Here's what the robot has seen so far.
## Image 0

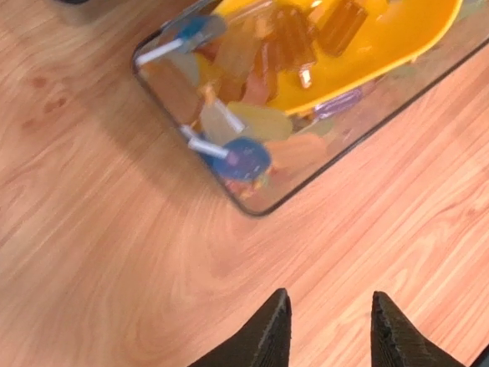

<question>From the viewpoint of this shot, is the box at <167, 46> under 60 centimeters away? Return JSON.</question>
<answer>{"result": true}</answer>
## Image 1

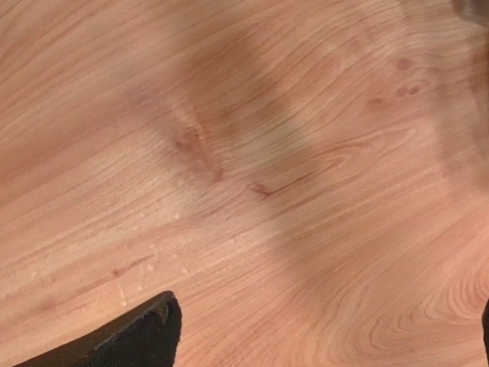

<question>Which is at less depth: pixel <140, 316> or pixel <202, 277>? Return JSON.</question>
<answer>{"result": "pixel <140, 316>"}</answer>
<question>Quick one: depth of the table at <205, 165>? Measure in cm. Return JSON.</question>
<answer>{"result_cm": 23.5}</answer>
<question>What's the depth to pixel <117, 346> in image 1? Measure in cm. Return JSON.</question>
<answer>{"result_cm": 10.8}</answer>
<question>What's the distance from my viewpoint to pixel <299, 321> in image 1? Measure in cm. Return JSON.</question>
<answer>{"result_cm": 25.6}</answer>
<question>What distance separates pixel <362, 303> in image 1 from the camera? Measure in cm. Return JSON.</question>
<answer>{"result_cm": 25.0}</answer>
